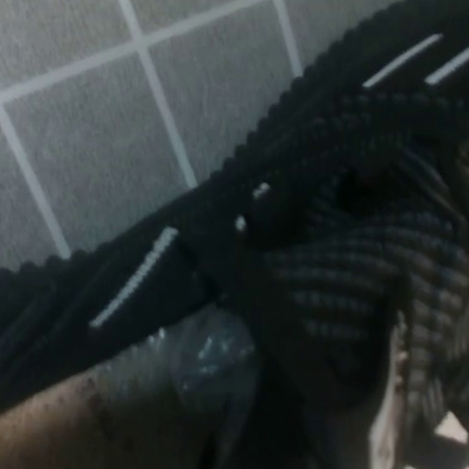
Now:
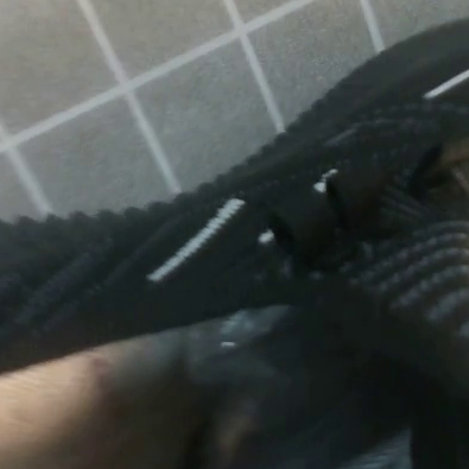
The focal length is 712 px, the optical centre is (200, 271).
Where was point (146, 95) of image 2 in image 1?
[19, 112]
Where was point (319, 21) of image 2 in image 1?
[232, 40]
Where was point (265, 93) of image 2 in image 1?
[165, 118]
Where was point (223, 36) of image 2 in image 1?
[118, 47]
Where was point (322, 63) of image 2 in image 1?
[233, 88]
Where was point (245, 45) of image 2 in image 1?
[143, 61]
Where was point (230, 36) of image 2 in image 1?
[126, 48]
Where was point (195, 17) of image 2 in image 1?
[83, 22]
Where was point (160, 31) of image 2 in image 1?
[40, 35]
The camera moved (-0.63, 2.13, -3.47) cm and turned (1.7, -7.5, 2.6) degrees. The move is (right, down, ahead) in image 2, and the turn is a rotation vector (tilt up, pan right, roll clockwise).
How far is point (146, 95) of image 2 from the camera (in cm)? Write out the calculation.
In image 1: (19, 112)
Lens distortion: small
Corrected for the turn = (19, 112) rotated by (-1.7, 7.5, -2.6) degrees = (110, 144)
Shift in y = 144 - 95 = 49 px
Pixels from centre = 144 - 271 = -127 px
Depth = (focal length · move down - pixels from centre · move ahead) / shift = (712 · 2.13 - (-127) · (-3.47)) / 49 = (1516.56 - 440.69) / 49 = 1075.87 / 49 = 22.0 cm
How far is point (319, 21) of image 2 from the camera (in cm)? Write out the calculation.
In image 1: (232, 40)
Lens distortion: small
Corrected for the turn = (232, 40) rotated by (-1.7, 7.5, -2.6) degrees = (316, 57)
Shift in y = 57 - 21 = 36 px
Pixels from centre = 57 - 271 = -214 px
Depth = (focal length · move down - pixels from centre · move ahead) / shift = (712 · 2.13 - (-214) · (-3.47)) / 36 = (1516.56 - 742.58) / 36 = 773.98 / 36 = 21.5 cm
